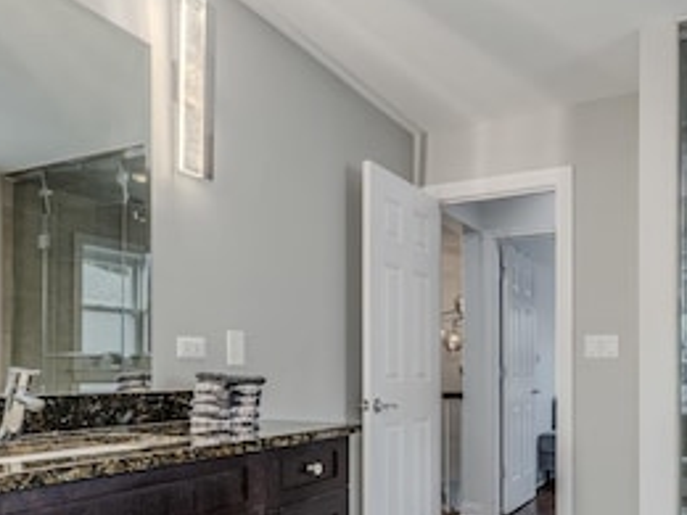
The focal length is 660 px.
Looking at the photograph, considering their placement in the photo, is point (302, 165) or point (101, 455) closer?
point (101, 455)

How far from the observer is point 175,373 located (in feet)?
7.59

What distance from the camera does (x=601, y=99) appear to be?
329cm

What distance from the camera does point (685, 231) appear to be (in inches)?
101

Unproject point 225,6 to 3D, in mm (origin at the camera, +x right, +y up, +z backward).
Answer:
(-394, 898, -2711)

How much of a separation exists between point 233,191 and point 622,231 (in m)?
1.85

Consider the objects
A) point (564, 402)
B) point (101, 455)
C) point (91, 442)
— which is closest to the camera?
point (101, 455)

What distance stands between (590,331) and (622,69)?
1229 millimetres

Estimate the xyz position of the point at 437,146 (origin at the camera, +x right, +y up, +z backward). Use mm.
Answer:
(568, 605, -3838)

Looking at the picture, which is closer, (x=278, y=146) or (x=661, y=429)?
(x=661, y=429)

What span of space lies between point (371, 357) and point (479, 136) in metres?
1.44

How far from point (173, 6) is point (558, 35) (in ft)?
4.82

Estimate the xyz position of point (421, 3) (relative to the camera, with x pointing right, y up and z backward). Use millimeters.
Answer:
(328, 943, -2667)

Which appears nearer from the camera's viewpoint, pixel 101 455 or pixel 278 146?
pixel 101 455

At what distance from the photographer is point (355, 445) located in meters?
3.12

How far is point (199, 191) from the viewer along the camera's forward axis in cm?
250

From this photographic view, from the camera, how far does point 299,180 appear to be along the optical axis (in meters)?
3.00

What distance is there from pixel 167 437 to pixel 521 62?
218 cm

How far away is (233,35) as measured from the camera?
273 centimetres

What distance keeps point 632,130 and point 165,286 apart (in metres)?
2.31

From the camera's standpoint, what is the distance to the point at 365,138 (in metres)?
3.45

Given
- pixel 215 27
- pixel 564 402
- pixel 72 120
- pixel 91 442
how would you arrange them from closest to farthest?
pixel 91 442 → pixel 72 120 → pixel 215 27 → pixel 564 402

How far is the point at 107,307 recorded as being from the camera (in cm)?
214
